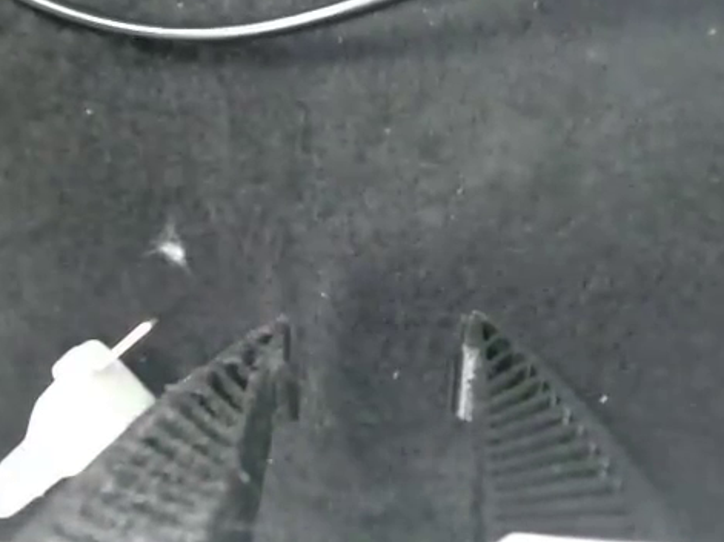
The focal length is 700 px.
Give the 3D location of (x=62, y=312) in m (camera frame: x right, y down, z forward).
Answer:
(-0.059, 0.008, 0.137)

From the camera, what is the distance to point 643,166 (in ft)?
0.406

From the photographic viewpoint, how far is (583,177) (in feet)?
0.410

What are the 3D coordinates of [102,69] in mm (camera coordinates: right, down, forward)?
(-49, -38, 130)

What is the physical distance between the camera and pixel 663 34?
0.121 metres

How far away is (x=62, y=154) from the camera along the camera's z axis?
0.436ft

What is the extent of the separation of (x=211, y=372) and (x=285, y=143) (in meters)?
0.045

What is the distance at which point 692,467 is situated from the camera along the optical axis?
12.9 centimetres

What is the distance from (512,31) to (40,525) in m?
0.105

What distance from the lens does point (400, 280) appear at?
5.12 inches

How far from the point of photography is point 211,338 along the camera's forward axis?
0.442 ft

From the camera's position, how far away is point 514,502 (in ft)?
0.290

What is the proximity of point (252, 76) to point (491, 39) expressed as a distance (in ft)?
0.143

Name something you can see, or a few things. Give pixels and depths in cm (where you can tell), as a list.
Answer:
- curved cable (254, 29)
- plug (65, 424): 13.1 cm

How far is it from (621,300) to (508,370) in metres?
0.030
